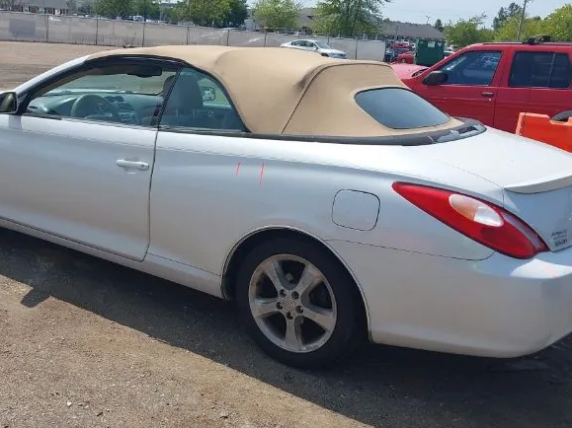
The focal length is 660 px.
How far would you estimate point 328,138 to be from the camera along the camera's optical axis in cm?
339

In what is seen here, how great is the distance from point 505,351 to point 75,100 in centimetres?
309

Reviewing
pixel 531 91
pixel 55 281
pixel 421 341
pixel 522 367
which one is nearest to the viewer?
pixel 421 341

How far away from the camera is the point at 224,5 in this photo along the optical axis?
75964 millimetres

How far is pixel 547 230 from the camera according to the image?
309cm

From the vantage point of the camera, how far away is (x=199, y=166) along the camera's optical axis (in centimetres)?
359

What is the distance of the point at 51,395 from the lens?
3.11 m

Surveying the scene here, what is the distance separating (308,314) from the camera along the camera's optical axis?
3.36 meters

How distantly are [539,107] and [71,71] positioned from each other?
658 cm

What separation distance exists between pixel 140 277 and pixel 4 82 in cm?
1471

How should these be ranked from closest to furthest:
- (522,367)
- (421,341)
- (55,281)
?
(421,341) → (522,367) → (55,281)

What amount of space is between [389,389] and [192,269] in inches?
49.0

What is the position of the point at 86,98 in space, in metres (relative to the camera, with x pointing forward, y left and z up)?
(4.37, 1.34, 0.78)

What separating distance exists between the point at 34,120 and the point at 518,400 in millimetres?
3381

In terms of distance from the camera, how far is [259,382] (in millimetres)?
3361

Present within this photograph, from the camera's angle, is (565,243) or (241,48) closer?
(565,243)

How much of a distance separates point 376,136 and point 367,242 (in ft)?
2.06

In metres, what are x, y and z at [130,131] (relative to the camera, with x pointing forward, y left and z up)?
(3.91, 0.93, 0.49)

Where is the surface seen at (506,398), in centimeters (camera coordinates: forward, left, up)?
(339, -110, -93)

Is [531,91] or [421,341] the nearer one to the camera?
[421,341]

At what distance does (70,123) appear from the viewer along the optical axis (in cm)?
418

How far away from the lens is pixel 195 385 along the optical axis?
3293 mm

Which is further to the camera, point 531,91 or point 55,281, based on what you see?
point 531,91
